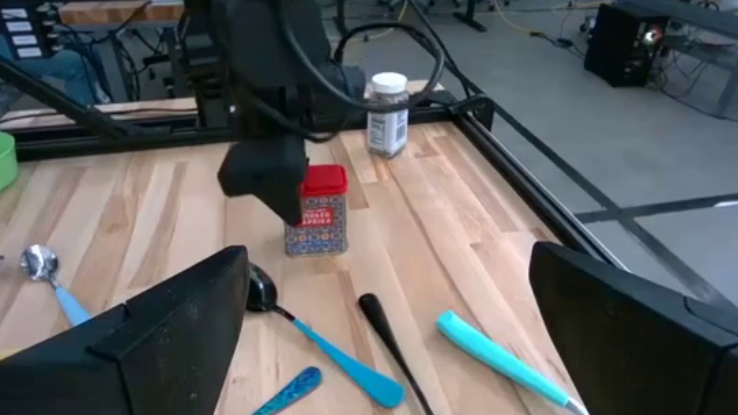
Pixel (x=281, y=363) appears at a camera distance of 13.8 in.
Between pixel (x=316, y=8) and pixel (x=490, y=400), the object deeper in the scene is pixel (x=490, y=400).
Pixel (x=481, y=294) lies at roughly 16.3 in from the camera.
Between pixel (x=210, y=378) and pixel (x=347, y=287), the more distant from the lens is pixel (x=347, y=287).
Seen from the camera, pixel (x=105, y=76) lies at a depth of 61.0 in.
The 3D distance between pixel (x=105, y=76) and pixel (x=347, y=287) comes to 61.5 in.
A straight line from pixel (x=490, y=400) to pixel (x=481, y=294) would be 4.2 in long.
